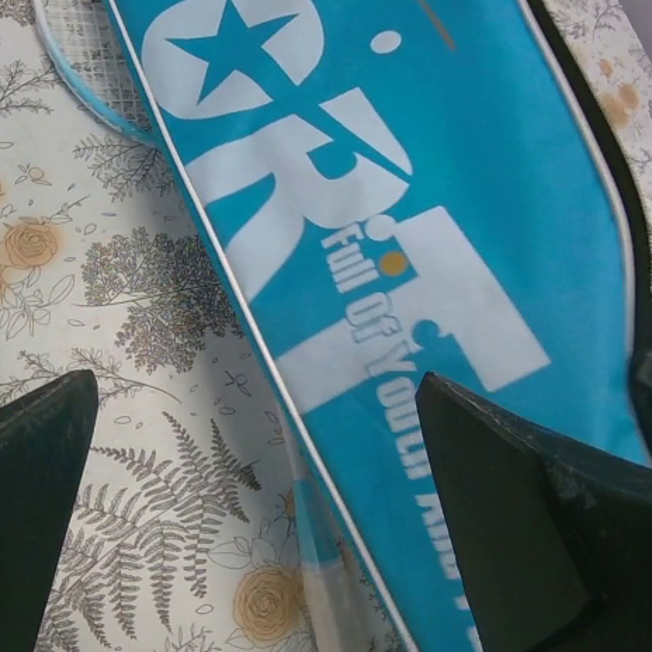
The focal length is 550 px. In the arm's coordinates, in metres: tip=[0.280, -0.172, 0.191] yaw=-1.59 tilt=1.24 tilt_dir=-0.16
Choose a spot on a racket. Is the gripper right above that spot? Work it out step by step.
Racket: pixel (72, 23)
Going straight down, the gripper lands at: (136, 447)
Gap right in the image ≈ -0.066 m
Gap up in the image ≈ 0.261 m
Image right, in the arm's axes = (cos(yaw), sin(yaw)) = (cos(-1.59), sin(-1.59)) = (-0.019, -1.000)
Image up, in the arm's axes = (-sin(yaw), cos(yaw)) = (1.000, -0.019)
Move = gap right · image right + gap up · image up = -0.066 · (-0.019, -1.000) + 0.261 · (1.000, -0.019) = (0.262, 0.061) m
New position = tip + move = (0.280, -0.172) + (0.262, 0.061) = (0.542, -0.111) m
Length of the move = √(0.262² + 0.061²) = 0.269 m
Lined up (within 0.02 m)? 0.269 ≥ 0.02, so no
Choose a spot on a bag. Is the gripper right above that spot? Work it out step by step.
Bag: pixel (406, 191)
Going straight down, the gripper lands at: (136, 447)
Gap right in the image ≈ 0.088 m
Gap up in the image ≈ 0.106 m
Image right, in the arm's axes = (cos(yaw), sin(yaw)) = (cos(-1.59), sin(-1.59)) = (-0.019, -1.000)
Image up, in the arm's axes = (-sin(yaw), cos(yaw)) = (1.000, -0.019)
Move = gap right · image right + gap up · image up = 0.088 · (-0.019, -1.000) + 0.106 · (1.000, -0.019) = (0.104, -0.090) m
New position = tip + move = (0.280, -0.172) + (0.104, -0.090) = (0.384, -0.262) m
Length of the move = √(0.104² + (-0.090)²) = 0.138 m
Lined up (within 0.02 m)? 0.138 ≥ 0.02, so no
